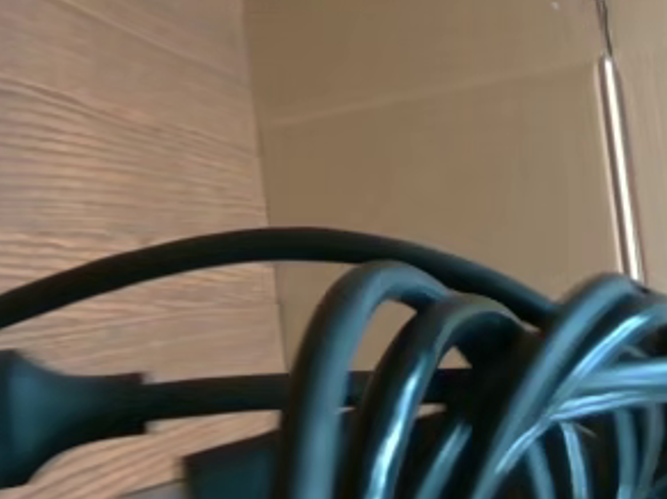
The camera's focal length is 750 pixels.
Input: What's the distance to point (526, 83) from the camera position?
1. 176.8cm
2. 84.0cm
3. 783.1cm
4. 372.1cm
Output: 2
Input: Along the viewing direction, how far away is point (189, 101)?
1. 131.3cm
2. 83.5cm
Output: 2
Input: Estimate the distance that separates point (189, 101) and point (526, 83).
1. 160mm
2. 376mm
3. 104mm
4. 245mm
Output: 2
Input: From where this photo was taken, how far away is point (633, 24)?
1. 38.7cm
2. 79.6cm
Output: 2
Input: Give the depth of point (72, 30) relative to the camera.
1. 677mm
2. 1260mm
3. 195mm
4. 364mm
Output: 1
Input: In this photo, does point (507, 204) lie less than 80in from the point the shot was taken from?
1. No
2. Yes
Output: 2
